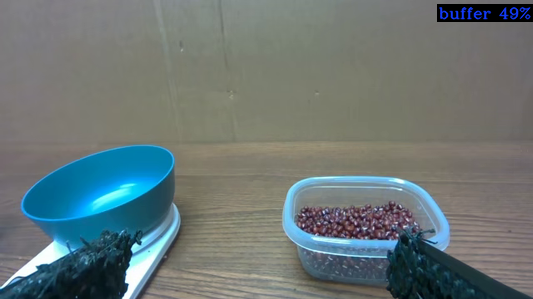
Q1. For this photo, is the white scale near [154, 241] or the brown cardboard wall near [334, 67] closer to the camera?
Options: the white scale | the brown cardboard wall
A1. the white scale

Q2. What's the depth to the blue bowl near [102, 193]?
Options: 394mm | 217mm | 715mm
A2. 394mm

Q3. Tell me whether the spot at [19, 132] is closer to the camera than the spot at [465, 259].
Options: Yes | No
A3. No

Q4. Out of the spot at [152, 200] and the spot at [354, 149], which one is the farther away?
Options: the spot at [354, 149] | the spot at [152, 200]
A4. the spot at [354, 149]

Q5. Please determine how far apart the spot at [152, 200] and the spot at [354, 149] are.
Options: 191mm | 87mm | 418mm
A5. 418mm

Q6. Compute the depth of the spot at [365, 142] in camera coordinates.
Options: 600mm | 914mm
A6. 600mm

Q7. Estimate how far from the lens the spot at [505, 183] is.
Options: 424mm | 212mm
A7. 424mm

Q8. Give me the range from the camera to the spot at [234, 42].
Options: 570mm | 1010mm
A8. 570mm

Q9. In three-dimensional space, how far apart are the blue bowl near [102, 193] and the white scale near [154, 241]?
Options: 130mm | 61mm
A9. 130mm

